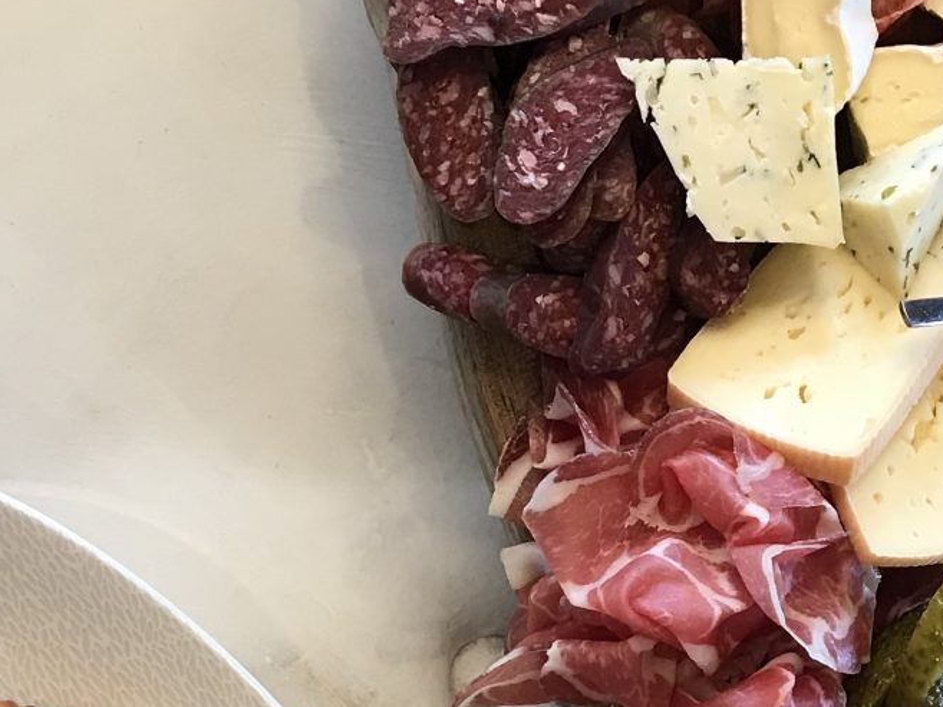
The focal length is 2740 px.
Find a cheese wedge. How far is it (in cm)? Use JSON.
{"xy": [810, 363], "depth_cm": 65.3}
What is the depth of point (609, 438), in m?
0.664
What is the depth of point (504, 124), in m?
0.647
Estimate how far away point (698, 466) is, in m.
0.641
